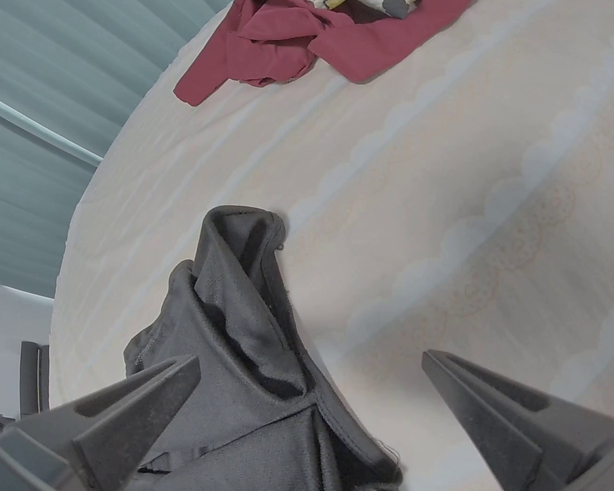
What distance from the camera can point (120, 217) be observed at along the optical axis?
1.244 ft

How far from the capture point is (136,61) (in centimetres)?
90.8

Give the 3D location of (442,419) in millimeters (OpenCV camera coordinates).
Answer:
(57, 73, 82)

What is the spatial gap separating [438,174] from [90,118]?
1.68 meters

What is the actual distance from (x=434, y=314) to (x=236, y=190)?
6.70 inches

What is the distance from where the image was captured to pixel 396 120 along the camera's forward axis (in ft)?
0.44

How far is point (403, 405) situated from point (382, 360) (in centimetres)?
2.2

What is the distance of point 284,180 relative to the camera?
17.0 centimetres

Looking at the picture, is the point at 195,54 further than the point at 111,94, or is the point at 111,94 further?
the point at 111,94

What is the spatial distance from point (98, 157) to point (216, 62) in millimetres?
1462

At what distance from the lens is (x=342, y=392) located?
109 millimetres

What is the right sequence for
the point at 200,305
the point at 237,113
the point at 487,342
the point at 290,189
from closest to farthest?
the point at 487,342, the point at 200,305, the point at 290,189, the point at 237,113

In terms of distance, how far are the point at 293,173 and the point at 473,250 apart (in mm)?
123

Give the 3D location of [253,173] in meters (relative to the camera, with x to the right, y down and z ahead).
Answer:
(-0.044, -0.059, 0.192)

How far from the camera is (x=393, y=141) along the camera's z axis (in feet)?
0.43

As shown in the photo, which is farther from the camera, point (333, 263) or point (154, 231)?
point (154, 231)

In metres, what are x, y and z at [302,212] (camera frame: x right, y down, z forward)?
(-0.003, -0.021, 0.153)

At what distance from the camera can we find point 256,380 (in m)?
0.12

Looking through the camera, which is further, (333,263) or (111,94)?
(111,94)

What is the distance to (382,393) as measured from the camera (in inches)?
3.89

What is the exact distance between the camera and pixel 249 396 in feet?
0.37

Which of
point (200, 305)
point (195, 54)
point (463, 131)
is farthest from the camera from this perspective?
point (195, 54)
